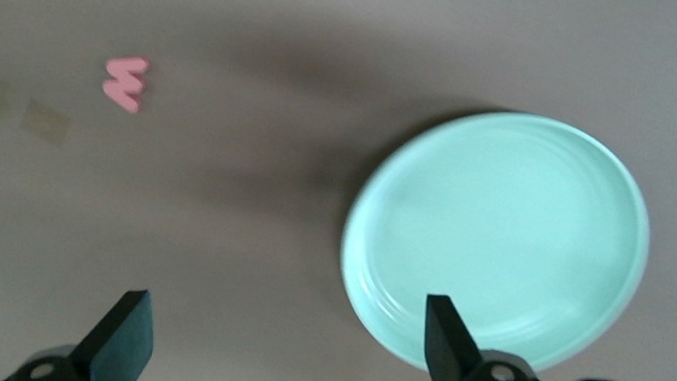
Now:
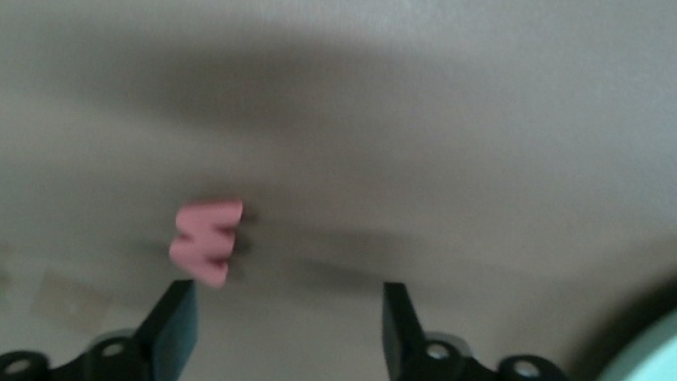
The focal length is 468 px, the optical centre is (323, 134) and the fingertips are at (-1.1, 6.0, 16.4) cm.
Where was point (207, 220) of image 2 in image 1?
[125, 68]
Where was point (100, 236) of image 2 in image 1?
[62, 78]
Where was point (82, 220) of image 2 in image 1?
[50, 66]
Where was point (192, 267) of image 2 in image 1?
[117, 98]
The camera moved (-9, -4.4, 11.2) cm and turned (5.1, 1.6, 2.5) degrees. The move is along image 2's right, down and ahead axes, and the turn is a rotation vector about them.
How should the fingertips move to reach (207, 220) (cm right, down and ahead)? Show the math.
Match in image 1: (125, 68)
Lens distortion: small
Corrected for the turn = (125, 68) rotated by (-5.1, -1.6, -2.5) degrees = (109, 119)
Shift in y = 119 - 220 = -101 px
Pixels from centre = 119 - 134 = -15 px
Depth = (focal length * move down - pixels from centre * move ahead) / shift = (468 * (-4.4) - (-15) * 11.2) / (-101) = (-2059.2 - (-168)) / (-101) = -1891.2 / (-101) = 18.7 cm
Right of the camera = (x - centre x) * depth / focal length = (207 - 323) * 18.7 / 468 = -4.6 cm
Down from the camera = (y - centre y) * depth / focal length = (220 - 134) * 18.7 / 468 = 3.4 cm
Offset = (right, down, depth) - fingertips = (-4.6, 3.4, 18.7) - (-1.1, 6.0, 16.4) = (-3.5, -2.6, 2.3) cm
Between the fingers? no
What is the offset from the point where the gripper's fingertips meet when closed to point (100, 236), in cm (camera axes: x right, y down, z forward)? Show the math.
Match in image 1: (62, 78)
Lens distortion: small
Corrected for the turn = (62, 78) rotated by (-5.1, -1.6, -2.5) degrees = (45, 131)
Shift in y = 131 - 236 = -105 px
Pixels from centre = 131 - 134 = -3 px
Depth = (focal length * move down - pixels from centre * move ahead) / shift = (468 * (-4.4) - (-3) * 11.2) / (-105) = (-2059.2 - (-33.6)) / (-105) = -2025.6 / (-105) = 19.3 cm
Right of the camera = (x - centre x) * depth / focal length = (100 - 323) * 19.3 / 468 = -9.2 cm
Down from the camera = (y - centre y) * depth / focal length = (236 - 134) * 19.3 / 468 = 4.2 cm
Offset = (right, down, depth) - fingertips = (-9.2, 4.2, 19.3) - (-1.1, 6.0, 16.4) = (-8.1, -1.8, 2.9) cm
Between the fingers? no
